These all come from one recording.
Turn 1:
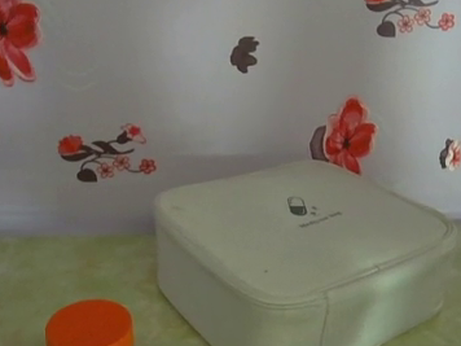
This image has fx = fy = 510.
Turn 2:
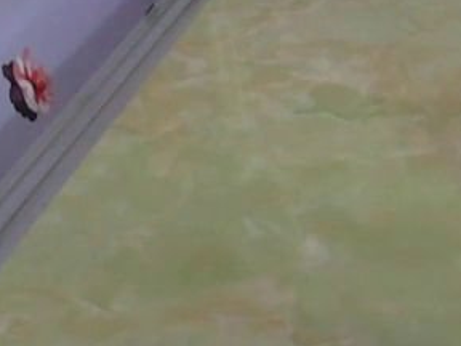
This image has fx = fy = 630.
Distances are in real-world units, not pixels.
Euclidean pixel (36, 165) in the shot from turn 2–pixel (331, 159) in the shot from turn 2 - 161 mm
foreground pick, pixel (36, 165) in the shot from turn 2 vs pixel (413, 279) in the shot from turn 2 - Pixel (413, 279) in the shot from turn 2
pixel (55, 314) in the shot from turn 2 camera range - 251 mm
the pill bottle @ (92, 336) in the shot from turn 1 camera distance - 304 mm
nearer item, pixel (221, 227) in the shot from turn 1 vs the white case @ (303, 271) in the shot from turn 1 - The white case @ (303, 271) in the shot from turn 1
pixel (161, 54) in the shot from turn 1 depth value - 601 mm
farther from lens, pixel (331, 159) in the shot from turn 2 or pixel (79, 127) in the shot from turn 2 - Pixel (79, 127) in the shot from turn 2
